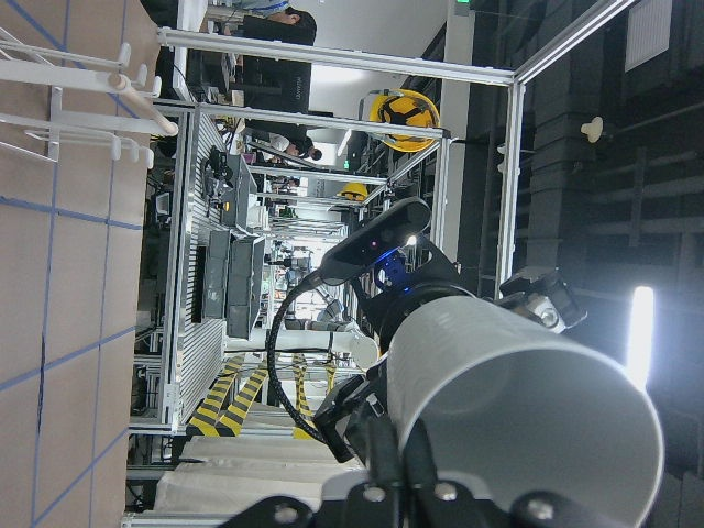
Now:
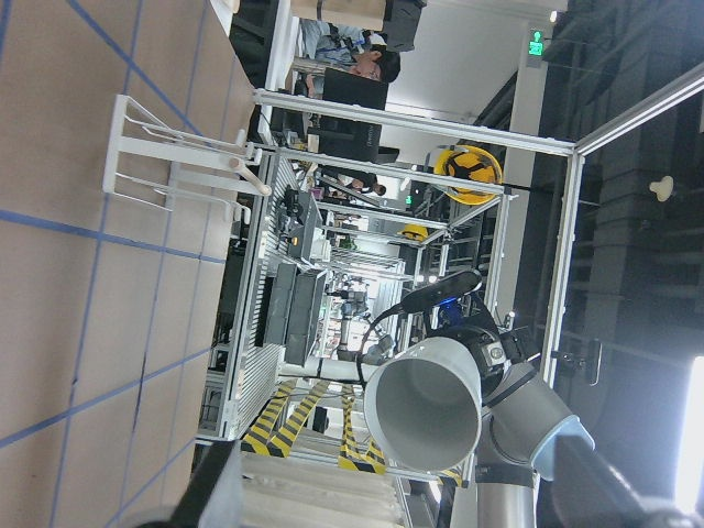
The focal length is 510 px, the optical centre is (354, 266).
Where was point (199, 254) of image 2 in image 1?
[106, 218]
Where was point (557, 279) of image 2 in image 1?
[505, 219]
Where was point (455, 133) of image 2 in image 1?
[388, 67]
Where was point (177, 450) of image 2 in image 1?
[106, 444]
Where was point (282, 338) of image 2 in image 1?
[221, 311]
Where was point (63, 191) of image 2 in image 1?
out of view
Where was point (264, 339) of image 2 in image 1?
[202, 314]
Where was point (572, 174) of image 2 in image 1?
[514, 104]
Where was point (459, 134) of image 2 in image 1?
[392, 68]
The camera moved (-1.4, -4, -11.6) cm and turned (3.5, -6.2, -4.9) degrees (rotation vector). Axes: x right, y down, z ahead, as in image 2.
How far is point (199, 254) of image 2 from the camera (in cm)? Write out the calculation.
Same point in image 1: (106, 218)
Lens distortion: small
Corrected for the turn = (106, 218) rotated by (-3.5, 6.2, 4.9) degrees = (175, 233)
Shift in x = 175 - 199 = -24 px
Pixels from centre = 175 - 354 = -179 px
Depth = (focal length × move right - pixels from centre × move ahead) / shift = (510 × (-1.4) - (-179) × (-11.6)) / (-24) = (-714 - 2076.4) / (-24) = -2790.4 / (-24) = 116.3 cm
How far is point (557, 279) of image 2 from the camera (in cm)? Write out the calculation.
Same point in image 1: (505, 219)
Lens distortion: small
Corrected for the turn = (505, 219) rotated by (-3.5, 6.2, 4.9) degrees = (569, 265)
Shift in y = 265 - 279 = -14 px
Pixels from centre = 265 - 266 = -1 px
Depth = (focal length × move down - pixels from centre × move ahead) / shift = (510 × (-4) - (-1) × (-11.6)) / (-14) = (-2040 - 11.6) / (-14) = -2051.6 / (-14) = 146.5 cm
